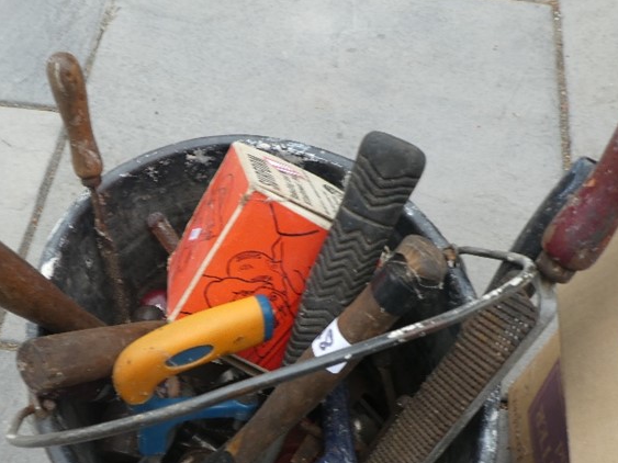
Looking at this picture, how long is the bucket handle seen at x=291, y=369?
30.8 centimeters.

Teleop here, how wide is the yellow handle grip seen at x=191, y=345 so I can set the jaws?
3.0 centimeters.

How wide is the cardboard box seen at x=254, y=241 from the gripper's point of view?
8.7 centimeters.

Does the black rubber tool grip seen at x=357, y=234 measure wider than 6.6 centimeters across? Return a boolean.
False

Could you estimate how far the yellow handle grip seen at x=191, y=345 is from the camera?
63.2 centimeters.

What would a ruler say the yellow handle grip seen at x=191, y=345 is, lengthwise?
10.4 centimeters.

